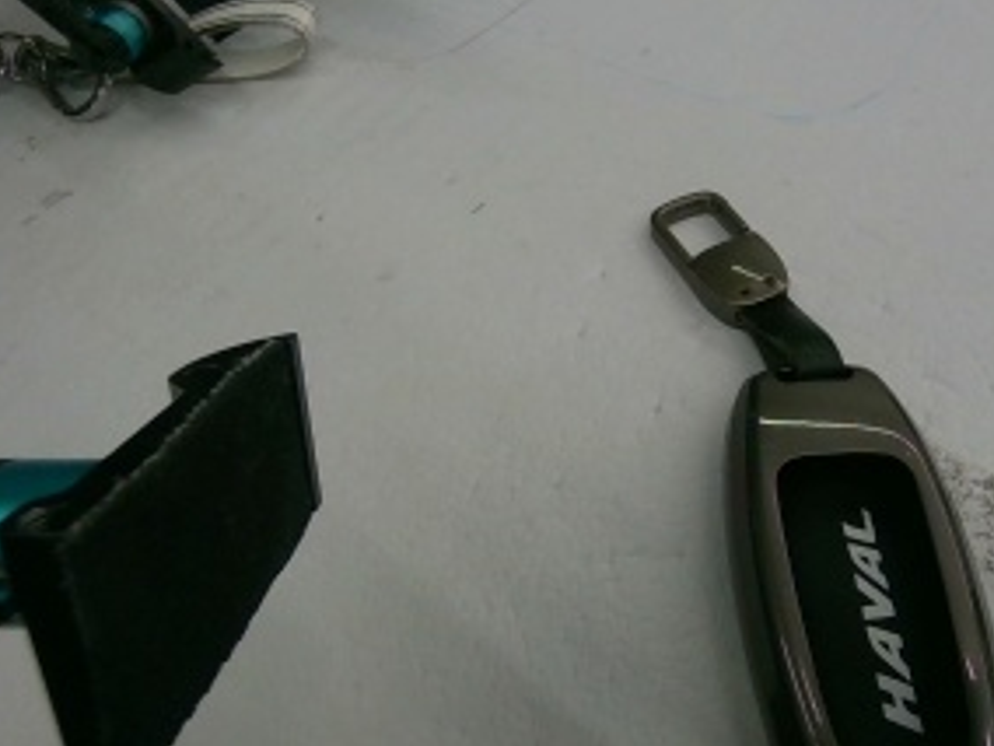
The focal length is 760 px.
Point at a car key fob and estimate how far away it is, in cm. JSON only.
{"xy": [873, 656], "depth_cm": 12.4}
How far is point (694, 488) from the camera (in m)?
0.157
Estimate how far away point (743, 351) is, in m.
0.177
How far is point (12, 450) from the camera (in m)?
0.170
